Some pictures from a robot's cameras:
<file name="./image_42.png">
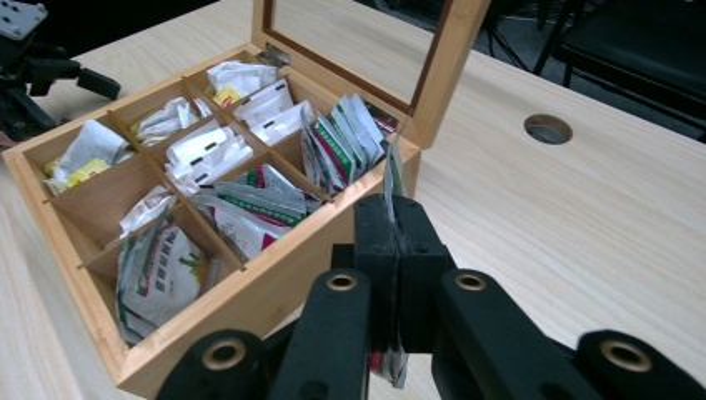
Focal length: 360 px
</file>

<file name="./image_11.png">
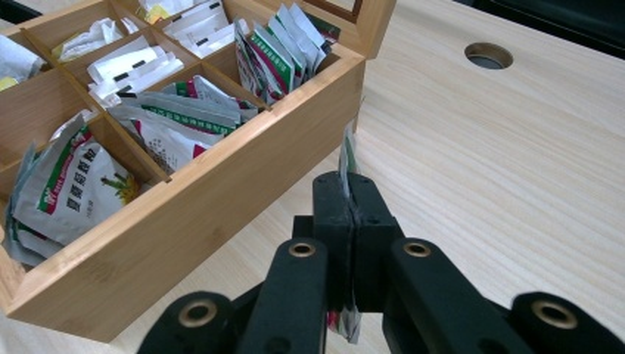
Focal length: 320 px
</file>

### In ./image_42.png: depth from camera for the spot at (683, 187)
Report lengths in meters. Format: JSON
{"result_m": 0.336}

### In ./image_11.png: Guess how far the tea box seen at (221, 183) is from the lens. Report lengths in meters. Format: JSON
{"result_m": 0.179}

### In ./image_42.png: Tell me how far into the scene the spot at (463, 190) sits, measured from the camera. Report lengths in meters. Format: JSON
{"result_m": 0.338}

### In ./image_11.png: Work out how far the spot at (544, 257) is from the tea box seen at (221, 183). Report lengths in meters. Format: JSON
{"result_m": 0.216}

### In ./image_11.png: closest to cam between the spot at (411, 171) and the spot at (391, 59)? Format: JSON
{"result": "spot at (411, 171)"}

